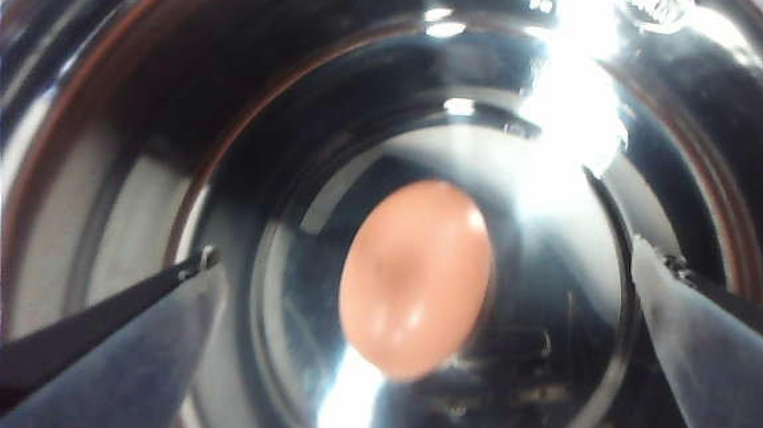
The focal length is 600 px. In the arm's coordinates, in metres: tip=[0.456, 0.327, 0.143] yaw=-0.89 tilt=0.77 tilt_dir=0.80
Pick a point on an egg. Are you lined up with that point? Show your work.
Egg: pixel (414, 280)
Where the gripper would land if lowered vertically: (449, 292)
Error right in the picture ≈ -0.010 m
Error up in the picture ≈ 0.003 m
Picture right, in the arm's axes = (cos(yaw), sin(yaw)) = (cos(-0.89), sin(-0.89)) = (0.629, -0.777)
Picture up, in the arm's axes = (-sin(yaw), cos(yaw)) = (0.777, 0.629)
Move = error right × picture right + error up × picture up = -0.010 × (0.629, -0.777) + 0.003 × (0.777, 0.629) = (-0.004, 0.010) m
Target = tip + move = (0.456, 0.327) + (-0.004, 0.010) = (0.452, 0.337) m
Length of the move = √((-0.004)² + 0.010²) = 0.011 m
Lined up (within 0.02 m)? 0.011 < 0.02, so yes
